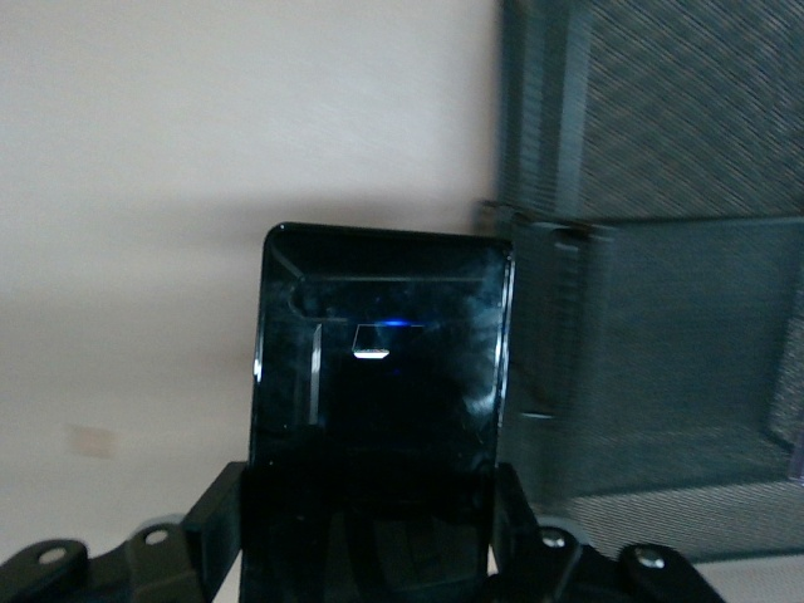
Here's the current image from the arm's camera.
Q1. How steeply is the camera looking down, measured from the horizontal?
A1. Around 74°.

